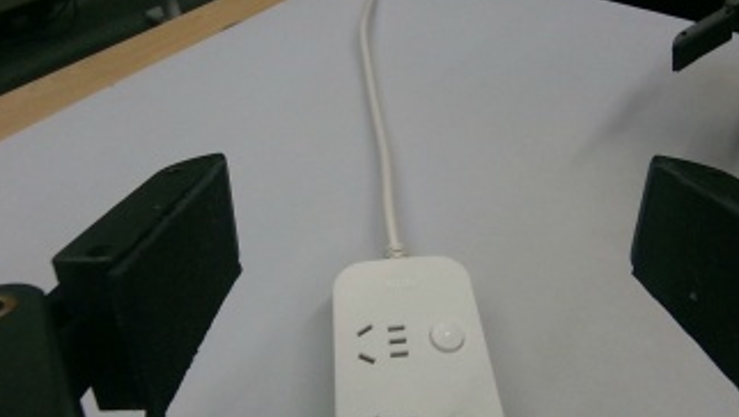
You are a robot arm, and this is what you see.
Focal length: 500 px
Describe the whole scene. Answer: A white power strip with a round button lies on a pale surface, its cord running away toward the top of the photo. Dark gripper jaws stand on the left and right sides. A light wooden edge crosses the upper left corner, with a dark area beyond it.
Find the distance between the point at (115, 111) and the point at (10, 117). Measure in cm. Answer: Estimated: 9.4 cm.
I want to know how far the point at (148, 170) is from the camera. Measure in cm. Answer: About 36.3 cm from the camera.
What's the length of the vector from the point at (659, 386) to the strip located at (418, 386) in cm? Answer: Roughly 12.1 cm.
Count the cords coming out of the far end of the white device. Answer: One cord
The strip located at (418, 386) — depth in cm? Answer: I'd say 20.9 cm.
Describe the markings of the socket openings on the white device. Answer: They are short, dark slots, with two slanted ones on the left and three horizontal ones stacked on the right.
